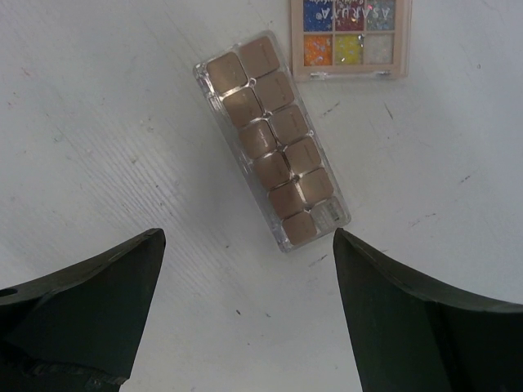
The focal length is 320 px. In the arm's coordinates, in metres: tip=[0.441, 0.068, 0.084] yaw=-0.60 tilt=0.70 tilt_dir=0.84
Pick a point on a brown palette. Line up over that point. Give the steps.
Brown palette: at (271, 141)
Spot straight below the gripper: (241, 206)
Gap right in the picture ≈ 0.018 m
Gap up in the picture ≈ 0.043 m
Picture right, in the arm's axes = (cos(yaw), sin(yaw)) = (cos(-0.60), sin(-0.60)) = (0.825, -0.565)
Picture up, in the arm's axes = (-sin(yaw), cos(yaw)) = (0.565, 0.825)
Move = gap right × picture right + gap up × picture up = 0.018 × (0.825, -0.565) + 0.043 × (0.565, 0.825) = (0.039, 0.025) m
New position = tip + move = (0.441, 0.068) + (0.039, 0.025) = (0.480, 0.093) m
Length of the move = √(0.039² + 0.025²) = 0.046 m
Already lined up (within 0.02 m)? 0.046 ≥ 0.02, so no
